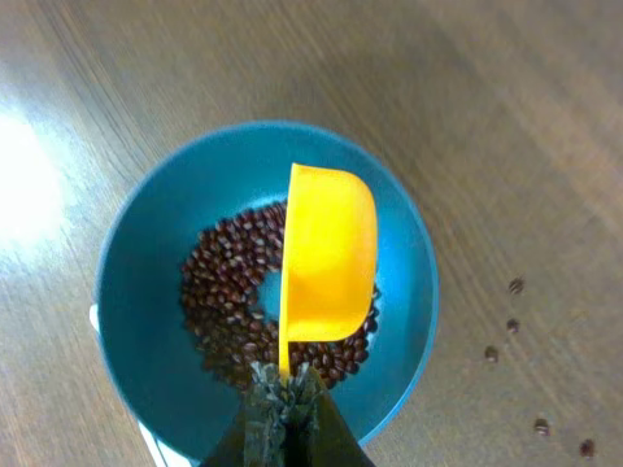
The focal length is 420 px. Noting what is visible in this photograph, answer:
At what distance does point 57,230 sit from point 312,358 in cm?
23.8

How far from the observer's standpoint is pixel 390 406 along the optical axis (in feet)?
0.62

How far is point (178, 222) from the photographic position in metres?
0.25

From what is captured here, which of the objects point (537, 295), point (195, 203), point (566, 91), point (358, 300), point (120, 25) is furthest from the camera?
point (120, 25)

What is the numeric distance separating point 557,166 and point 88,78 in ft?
1.25

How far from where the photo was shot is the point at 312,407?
0.238 feet

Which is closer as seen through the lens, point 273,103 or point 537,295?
point 537,295

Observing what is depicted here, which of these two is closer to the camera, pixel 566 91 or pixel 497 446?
pixel 497 446

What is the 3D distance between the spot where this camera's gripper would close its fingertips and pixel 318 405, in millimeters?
23

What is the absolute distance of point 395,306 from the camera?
0.795 feet

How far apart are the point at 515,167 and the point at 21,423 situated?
1.345ft

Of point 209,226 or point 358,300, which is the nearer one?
point 358,300

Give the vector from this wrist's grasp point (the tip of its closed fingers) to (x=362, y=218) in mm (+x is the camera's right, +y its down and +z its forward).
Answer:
(21, -40, 45)

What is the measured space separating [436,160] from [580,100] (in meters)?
0.11

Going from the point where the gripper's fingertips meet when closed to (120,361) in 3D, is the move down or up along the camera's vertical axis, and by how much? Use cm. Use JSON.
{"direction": "down", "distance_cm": 2.9}

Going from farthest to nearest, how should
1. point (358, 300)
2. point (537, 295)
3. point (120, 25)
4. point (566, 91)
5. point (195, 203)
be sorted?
point (120, 25) → point (566, 91) → point (537, 295) → point (195, 203) → point (358, 300)

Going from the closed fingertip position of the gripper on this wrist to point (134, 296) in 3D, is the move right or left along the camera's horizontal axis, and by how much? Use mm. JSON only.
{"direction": "left", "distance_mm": 94}

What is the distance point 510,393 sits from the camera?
271 millimetres

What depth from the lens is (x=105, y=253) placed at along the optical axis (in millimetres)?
212

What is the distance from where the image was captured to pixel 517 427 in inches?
10.50

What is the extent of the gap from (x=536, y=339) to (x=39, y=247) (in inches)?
14.83

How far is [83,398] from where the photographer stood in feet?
1.01

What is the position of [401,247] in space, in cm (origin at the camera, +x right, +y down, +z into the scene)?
(4.9, 0.7, 23.0)

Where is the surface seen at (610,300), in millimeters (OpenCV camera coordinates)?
(190, 43, 273)

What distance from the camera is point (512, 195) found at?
29.4 centimetres

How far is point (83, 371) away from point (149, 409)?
0.481 ft

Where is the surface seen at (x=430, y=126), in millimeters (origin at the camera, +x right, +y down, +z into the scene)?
(86, -78, 310)
